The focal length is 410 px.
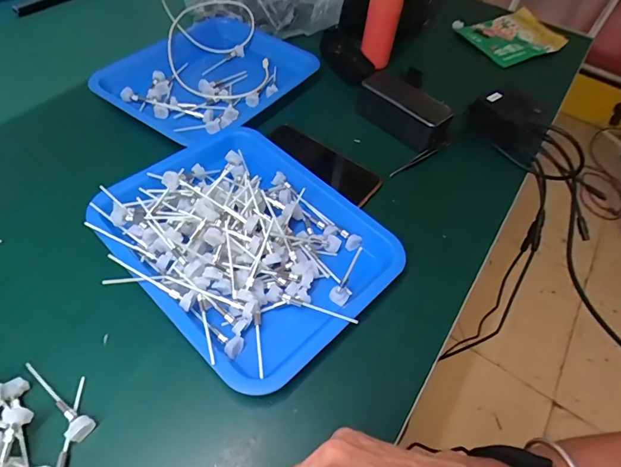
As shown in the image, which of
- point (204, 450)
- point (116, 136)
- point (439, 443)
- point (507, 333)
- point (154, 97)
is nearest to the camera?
point (204, 450)

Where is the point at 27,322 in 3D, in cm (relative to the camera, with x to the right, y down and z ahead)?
(-25.9, 8.2, 37.3)

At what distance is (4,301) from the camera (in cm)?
38.5

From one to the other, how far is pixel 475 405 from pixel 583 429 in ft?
1.023

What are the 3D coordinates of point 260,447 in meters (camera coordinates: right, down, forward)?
(-0.040, 0.171, 0.326)

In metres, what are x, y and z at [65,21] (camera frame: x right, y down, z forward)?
(-0.408, -0.354, 0.679)

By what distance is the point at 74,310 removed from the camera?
0.382m

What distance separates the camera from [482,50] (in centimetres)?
79.1

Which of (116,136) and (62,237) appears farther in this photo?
(116,136)

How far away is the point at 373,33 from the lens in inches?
25.27

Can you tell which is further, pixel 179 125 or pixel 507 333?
pixel 507 333

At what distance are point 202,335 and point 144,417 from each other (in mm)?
79

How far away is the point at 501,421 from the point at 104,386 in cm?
115.5

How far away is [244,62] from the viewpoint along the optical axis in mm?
664

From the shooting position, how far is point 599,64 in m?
2.165

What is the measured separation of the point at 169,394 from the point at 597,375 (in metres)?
1.390

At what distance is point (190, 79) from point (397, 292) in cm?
44.3

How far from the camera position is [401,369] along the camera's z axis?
14.79 inches

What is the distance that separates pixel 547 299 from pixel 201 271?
56.18 inches

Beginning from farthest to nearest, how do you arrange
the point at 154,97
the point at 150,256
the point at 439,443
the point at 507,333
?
1. the point at 507,333
2. the point at 439,443
3. the point at 154,97
4. the point at 150,256

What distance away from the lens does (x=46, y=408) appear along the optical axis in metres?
0.331

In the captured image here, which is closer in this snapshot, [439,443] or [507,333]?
[439,443]

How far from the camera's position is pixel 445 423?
114.1 centimetres
